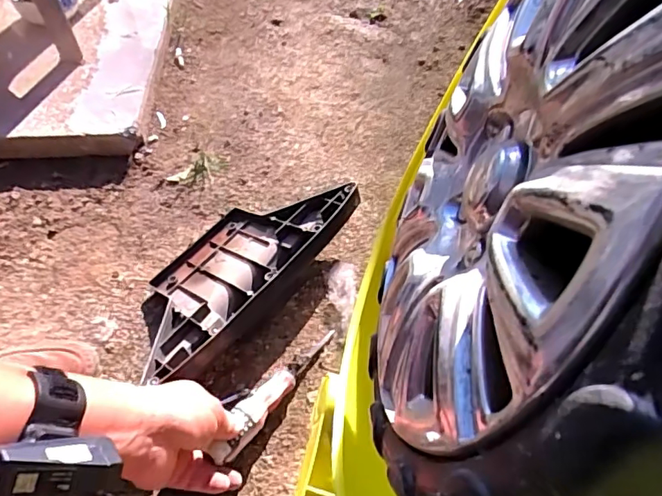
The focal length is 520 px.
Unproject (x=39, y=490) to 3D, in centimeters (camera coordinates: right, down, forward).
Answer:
(-16.7, 13.9, 29.5)

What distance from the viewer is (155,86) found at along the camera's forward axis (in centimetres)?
85.6

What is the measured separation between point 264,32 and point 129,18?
23.7cm

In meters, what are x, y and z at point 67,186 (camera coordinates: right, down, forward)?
(-0.380, -0.089, 0.745)

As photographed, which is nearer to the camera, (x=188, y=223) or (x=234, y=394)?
(x=234, y=394)

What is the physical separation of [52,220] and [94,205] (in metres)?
0.059

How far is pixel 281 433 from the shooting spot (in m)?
0.544

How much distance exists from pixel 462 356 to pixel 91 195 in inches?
28.48

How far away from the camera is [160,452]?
1.317 ft

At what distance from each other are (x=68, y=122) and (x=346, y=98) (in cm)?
41.6

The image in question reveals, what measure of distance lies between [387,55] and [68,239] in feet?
1.882

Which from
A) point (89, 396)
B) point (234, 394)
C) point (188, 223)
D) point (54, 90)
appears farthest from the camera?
point (54, 90)

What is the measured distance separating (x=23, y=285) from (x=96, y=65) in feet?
1.252

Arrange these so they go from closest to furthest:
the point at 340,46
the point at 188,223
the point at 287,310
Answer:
1. the point at 287,310
2. the point at 188,223
3. the point at 340,46

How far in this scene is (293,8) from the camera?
96.5 cm

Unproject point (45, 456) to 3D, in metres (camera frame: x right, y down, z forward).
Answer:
(-0.166, 0.122, 0.300)

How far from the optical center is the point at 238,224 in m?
0.679

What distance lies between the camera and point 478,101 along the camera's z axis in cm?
15.7

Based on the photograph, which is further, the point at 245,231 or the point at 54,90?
the point at 54,90

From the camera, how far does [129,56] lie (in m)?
0.838

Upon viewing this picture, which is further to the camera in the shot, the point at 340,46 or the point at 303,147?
the point at 340,46

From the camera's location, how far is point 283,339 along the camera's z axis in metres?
0.604

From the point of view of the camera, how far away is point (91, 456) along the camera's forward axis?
31.9 cm
